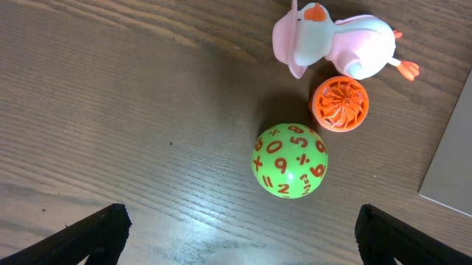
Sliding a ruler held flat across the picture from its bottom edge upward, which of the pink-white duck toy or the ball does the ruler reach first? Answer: The ball.
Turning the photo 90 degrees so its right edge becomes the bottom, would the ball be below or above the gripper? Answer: Below.
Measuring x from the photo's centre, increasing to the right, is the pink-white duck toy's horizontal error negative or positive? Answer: Positive.
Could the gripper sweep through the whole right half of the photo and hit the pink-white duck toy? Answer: Yes.
